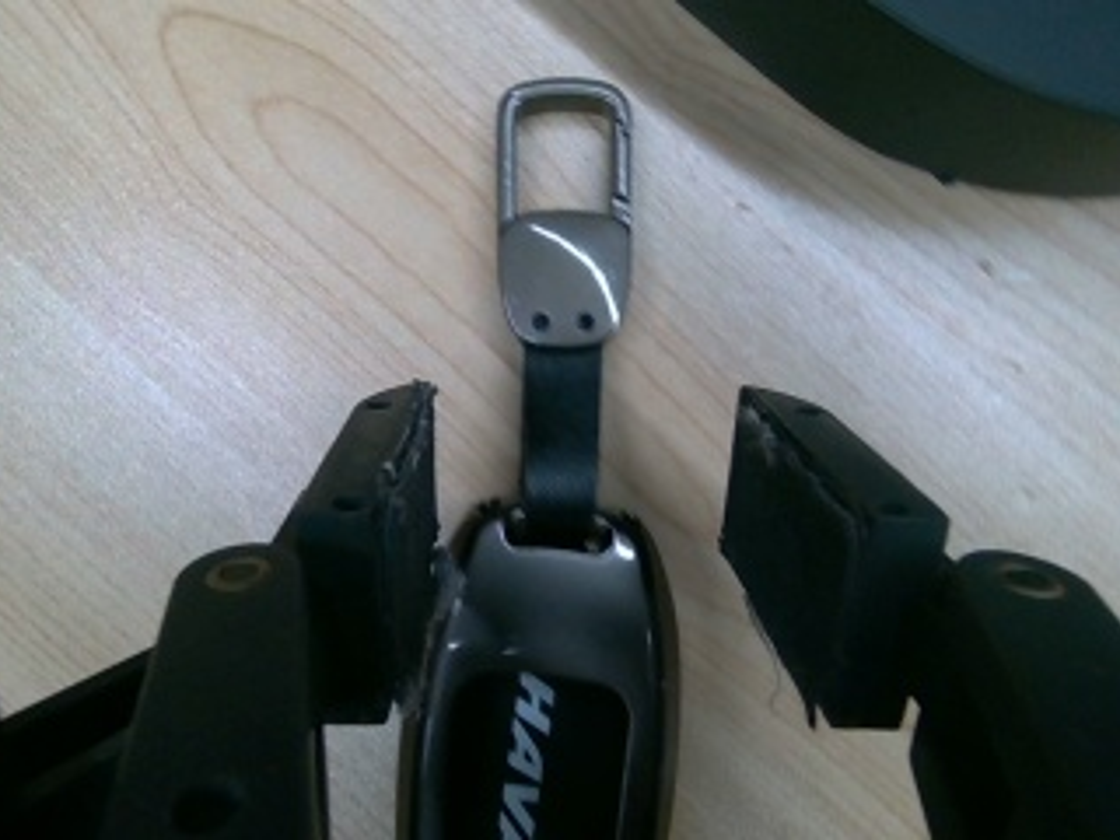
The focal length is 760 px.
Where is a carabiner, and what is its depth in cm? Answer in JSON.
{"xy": [565, 246], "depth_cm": 11.1}
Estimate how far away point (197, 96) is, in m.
0.13
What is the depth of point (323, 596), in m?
0.07
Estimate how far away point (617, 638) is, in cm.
9.1
